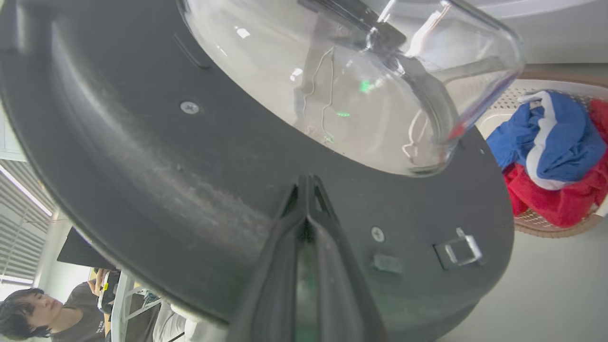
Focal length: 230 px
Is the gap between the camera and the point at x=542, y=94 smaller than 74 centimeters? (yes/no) Yes.
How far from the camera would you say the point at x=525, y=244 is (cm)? 45.2 centimeters.
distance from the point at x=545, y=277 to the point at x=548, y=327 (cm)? 9.0 centimeters.
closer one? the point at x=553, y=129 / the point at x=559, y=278 The point at x=553, y=129.
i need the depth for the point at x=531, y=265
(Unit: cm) 44.0 centimeters.
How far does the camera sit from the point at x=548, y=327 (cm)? 40.0 centimeters.
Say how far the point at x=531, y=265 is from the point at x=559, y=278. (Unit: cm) 4.5 centimeters.
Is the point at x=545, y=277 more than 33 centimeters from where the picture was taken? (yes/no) Yes.
